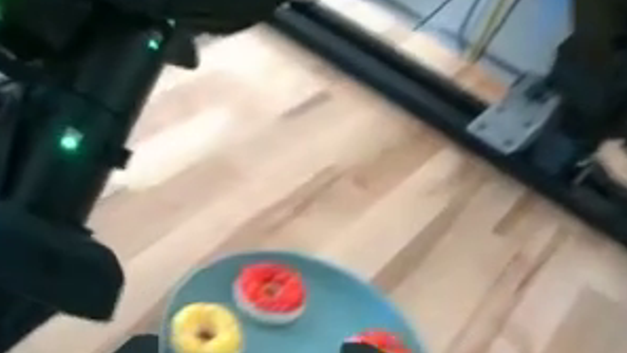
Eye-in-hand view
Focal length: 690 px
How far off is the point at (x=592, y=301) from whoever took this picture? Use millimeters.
Approx. 610 mm
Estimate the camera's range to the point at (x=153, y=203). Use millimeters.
Approx. 523 mm
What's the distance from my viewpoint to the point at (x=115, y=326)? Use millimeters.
Approx. 425 mm
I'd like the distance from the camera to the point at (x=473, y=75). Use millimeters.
Approx. 824 mm
